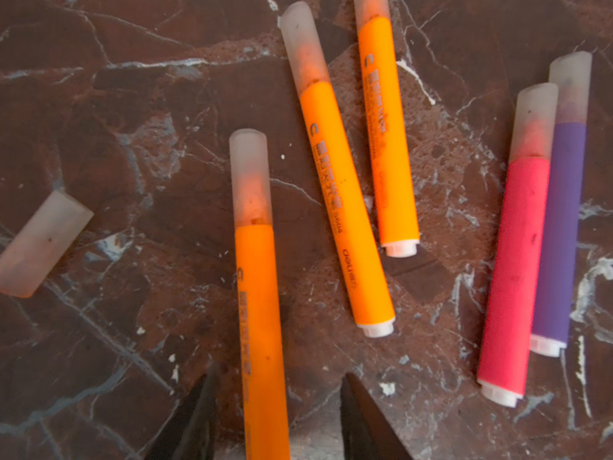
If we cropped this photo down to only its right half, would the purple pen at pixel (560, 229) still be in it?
yes

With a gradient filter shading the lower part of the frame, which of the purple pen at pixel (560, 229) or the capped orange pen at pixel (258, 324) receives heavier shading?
the capped orange pen

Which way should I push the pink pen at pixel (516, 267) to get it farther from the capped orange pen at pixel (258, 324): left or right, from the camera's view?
right

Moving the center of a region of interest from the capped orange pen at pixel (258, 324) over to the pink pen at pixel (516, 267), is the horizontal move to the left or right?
right

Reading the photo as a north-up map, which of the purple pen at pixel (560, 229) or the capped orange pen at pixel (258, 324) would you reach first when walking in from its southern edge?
the capped orange pen

